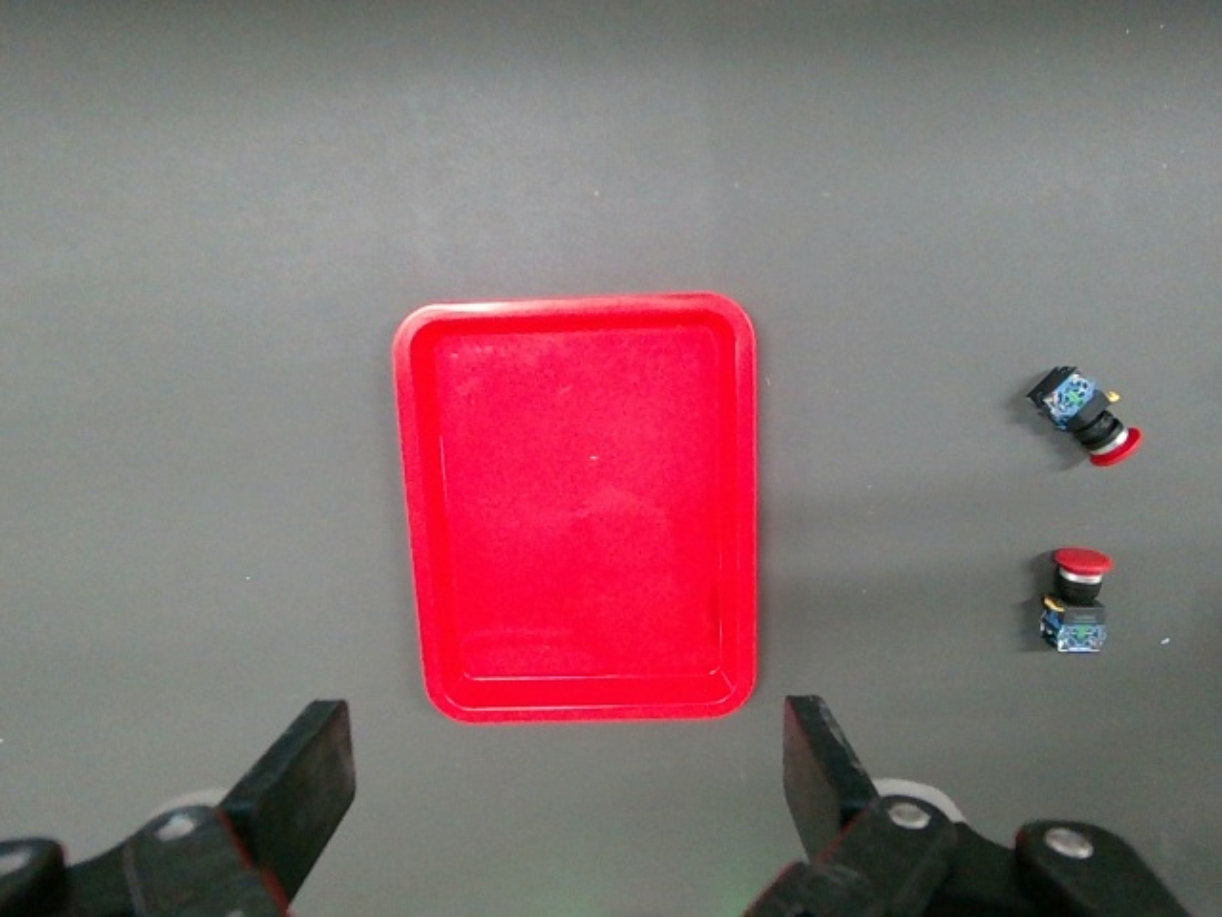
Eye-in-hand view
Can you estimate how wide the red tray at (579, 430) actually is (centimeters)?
26.9 cm
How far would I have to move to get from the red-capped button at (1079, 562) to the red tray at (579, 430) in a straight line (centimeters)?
40.1 cm
